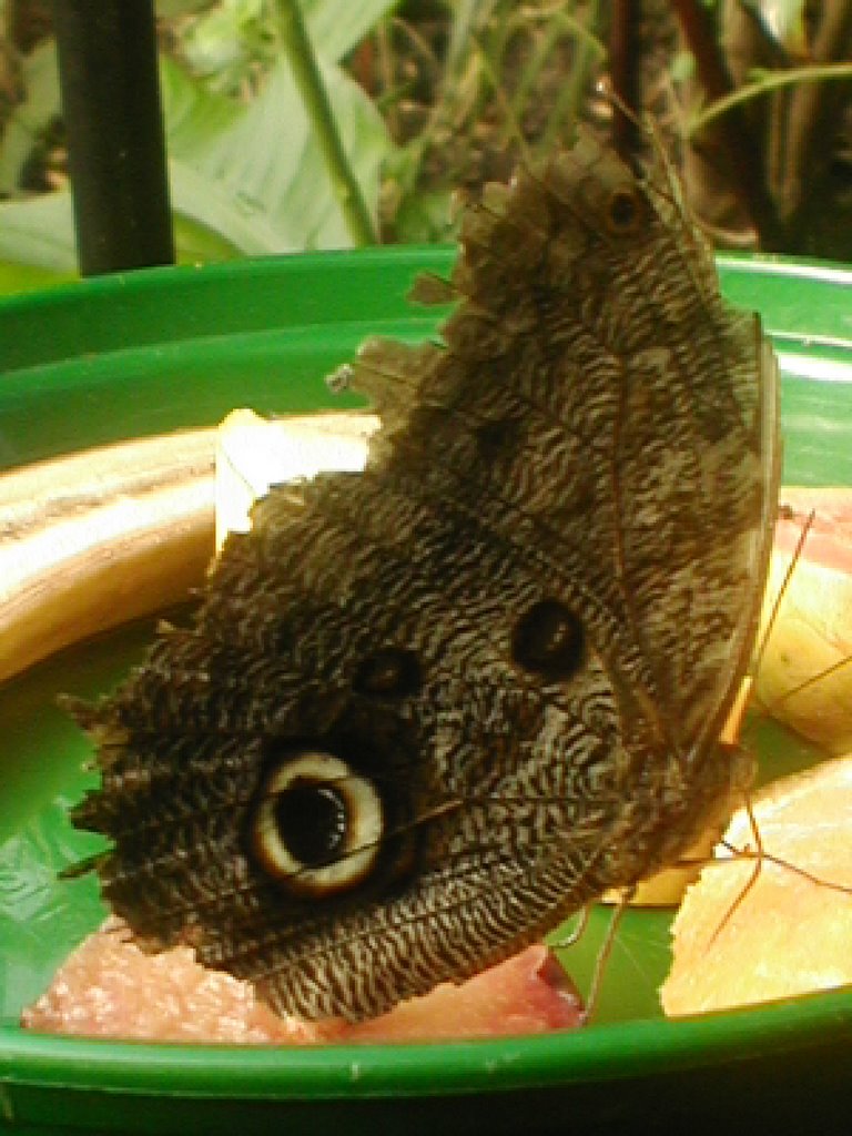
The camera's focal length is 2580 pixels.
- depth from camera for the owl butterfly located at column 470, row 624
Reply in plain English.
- Close to 33.5cm.
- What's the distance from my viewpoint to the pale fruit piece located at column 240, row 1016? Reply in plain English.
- That's 34.8cm.
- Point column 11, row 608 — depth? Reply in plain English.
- Looks like 42.4cm.
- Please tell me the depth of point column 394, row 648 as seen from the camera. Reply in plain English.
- Looks like 33.3cm.
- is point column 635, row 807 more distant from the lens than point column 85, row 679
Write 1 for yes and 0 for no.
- 0
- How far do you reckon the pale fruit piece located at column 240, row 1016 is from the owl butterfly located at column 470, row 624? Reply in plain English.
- The distance is about 6.3cm.
